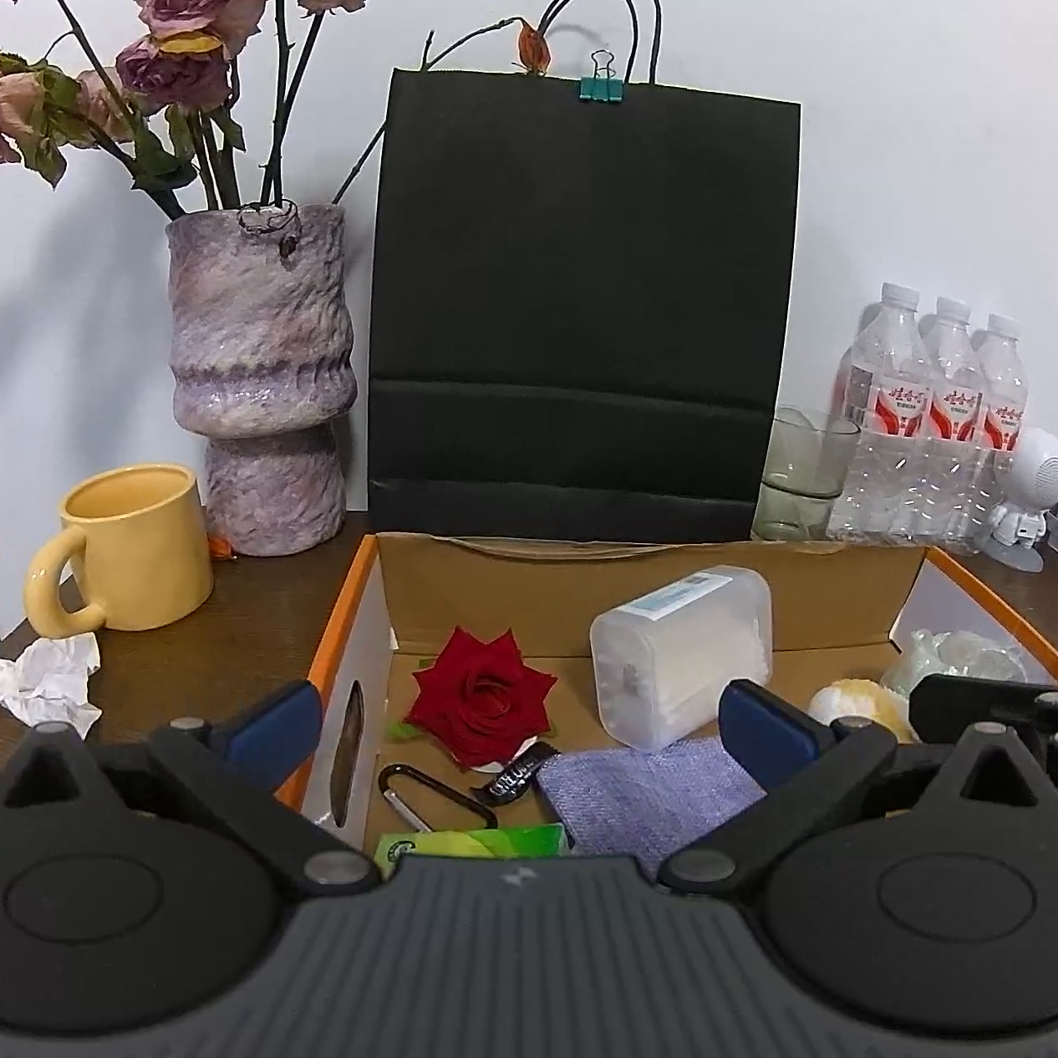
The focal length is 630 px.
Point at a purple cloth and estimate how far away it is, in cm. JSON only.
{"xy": [646, 785], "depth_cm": 23.8}
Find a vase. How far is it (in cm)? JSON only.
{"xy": [263, 371], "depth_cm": 35.7}
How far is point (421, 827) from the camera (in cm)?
22.4
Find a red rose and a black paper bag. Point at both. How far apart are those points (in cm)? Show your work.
Red rose: at (484, 695), depth ≈ 25.0 cm
Black paper bag: at (584, 307), depth ≈ 35.3 cm
Gap across the image ≈ 20.7 cm
Depth gap = 35.3 − 25.0 = 10.3 cm
Distance = √(gap across the image² + depth gap²) = √(20.7² + 10.3²) = 23.1 cm
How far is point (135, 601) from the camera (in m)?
0.32
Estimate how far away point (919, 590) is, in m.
0.33
